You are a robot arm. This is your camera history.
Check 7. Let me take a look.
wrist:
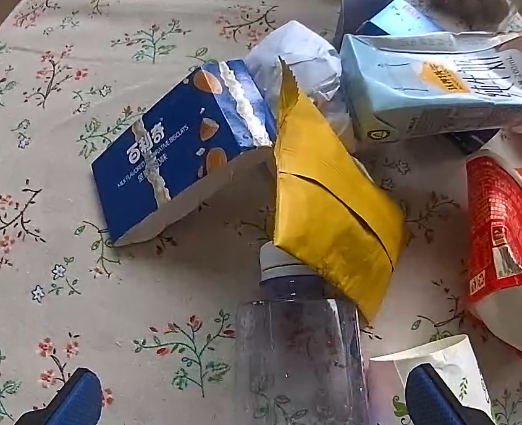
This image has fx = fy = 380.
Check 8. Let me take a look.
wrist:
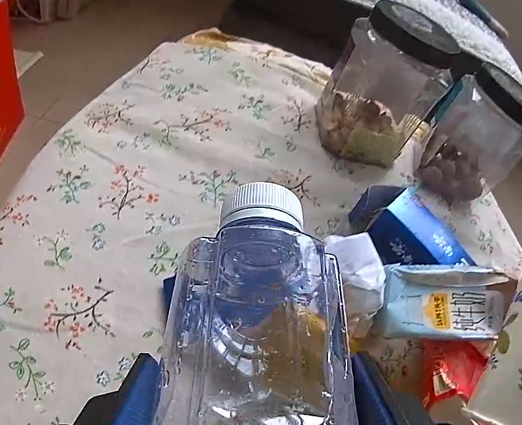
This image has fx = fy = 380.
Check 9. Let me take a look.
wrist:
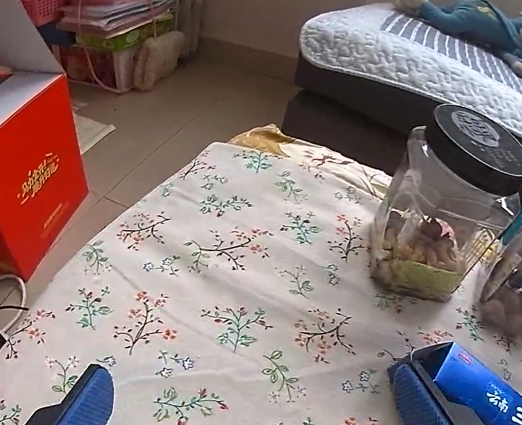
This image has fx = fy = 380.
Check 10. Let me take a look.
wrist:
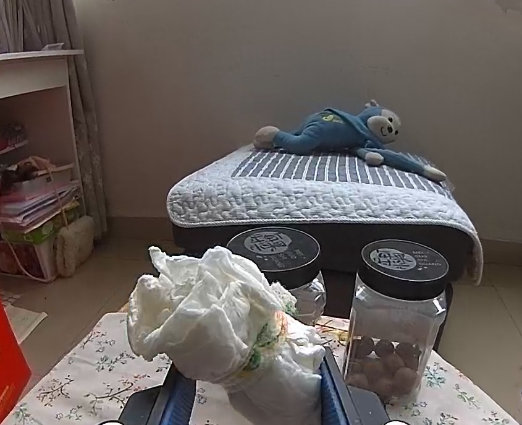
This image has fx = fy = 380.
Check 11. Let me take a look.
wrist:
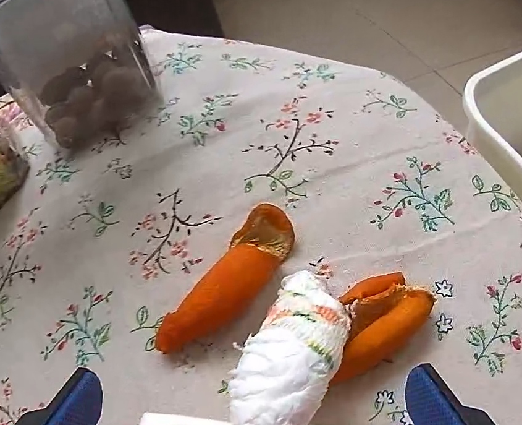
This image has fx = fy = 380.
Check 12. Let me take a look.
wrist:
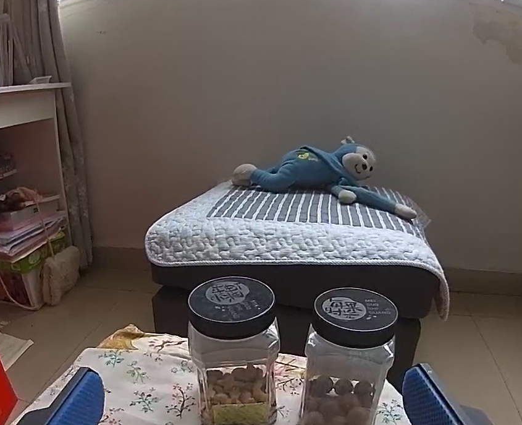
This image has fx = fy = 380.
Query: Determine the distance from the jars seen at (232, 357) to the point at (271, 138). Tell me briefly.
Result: Approximately 94.5 cm.
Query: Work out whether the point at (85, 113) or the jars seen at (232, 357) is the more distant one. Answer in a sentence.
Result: The point at (85, 113) is the farther one.
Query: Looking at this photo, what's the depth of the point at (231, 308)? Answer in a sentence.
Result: It's roughly 37.7 cm from the lens.
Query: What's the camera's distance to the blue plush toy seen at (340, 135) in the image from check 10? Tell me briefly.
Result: 91.6 cm, roughly.
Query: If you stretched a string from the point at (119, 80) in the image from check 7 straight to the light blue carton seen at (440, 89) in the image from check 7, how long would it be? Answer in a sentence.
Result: The distance is about 19.6 cm.
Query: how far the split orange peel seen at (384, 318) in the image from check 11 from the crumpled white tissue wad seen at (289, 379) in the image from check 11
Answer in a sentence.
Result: The distance is about 5.8 cm.
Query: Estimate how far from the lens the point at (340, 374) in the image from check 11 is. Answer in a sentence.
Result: It's about 14.8 cm away.
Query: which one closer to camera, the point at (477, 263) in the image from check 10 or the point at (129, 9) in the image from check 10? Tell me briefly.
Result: The point at (477, 263) in the image from check 10.
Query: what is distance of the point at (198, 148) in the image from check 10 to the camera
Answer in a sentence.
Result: Its depth is about 128.1 cm.
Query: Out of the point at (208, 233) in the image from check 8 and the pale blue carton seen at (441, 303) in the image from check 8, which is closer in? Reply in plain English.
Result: Closer: the pale blue carton seen at (441, 303) in the image from check 8
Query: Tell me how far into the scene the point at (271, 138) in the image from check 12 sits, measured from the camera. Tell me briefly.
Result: Maybe 122.6 cm.
